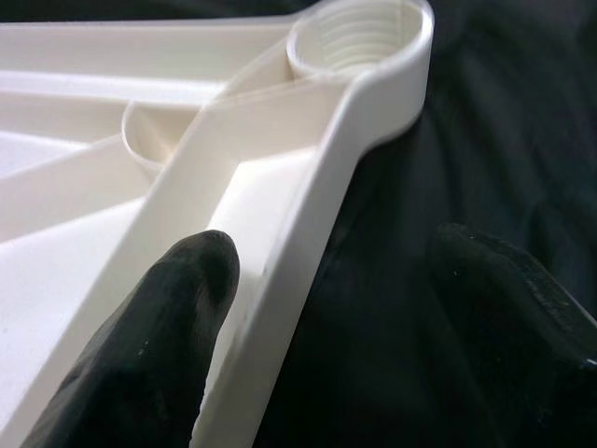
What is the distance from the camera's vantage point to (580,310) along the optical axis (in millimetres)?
61

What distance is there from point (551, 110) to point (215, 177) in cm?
17.3

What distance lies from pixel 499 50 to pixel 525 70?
0.02 metres

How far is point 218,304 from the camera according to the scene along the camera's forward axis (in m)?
0.08

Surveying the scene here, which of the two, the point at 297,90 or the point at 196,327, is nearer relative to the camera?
the point at 196,327

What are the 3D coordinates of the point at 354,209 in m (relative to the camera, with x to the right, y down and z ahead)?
(0.024, -0.006, 0.175)

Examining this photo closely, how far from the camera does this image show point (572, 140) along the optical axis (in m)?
0.18

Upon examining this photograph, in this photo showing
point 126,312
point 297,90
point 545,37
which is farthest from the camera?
point 545,37

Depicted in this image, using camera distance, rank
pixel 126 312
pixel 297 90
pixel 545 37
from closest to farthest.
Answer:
pixel 126 312
pixel 297 90
pixel 545 37

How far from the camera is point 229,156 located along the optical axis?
0.16 m

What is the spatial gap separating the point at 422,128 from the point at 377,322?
109 mm

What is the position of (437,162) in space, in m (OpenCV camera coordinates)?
(0.064, -0.029, 0.180)

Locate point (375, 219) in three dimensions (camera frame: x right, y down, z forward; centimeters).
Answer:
(3.2, -0.1, 16.7)

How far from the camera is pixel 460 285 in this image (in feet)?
0.27

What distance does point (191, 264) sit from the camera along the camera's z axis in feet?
0.25

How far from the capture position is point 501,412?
0.223ft

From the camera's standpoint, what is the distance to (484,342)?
73 mm

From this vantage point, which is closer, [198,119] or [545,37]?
[198,119]

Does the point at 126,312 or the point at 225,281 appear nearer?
the point at 126,312

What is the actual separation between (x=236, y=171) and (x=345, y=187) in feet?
0.17

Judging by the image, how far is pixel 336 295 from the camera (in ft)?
0.49

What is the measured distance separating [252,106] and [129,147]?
58 millimetres

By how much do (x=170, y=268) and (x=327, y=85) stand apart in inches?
3.59
